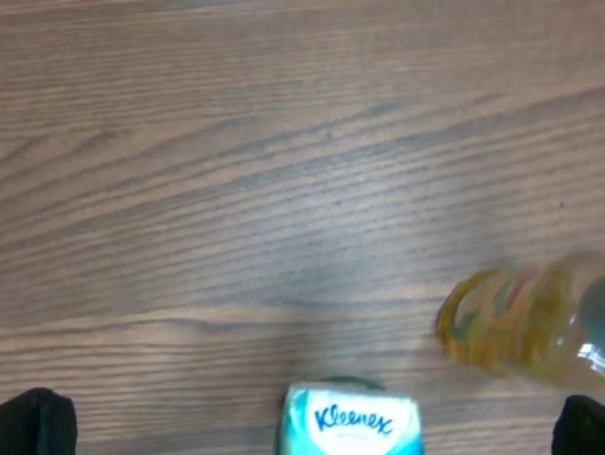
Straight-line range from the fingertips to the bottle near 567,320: one hundred sixteen millimetres.
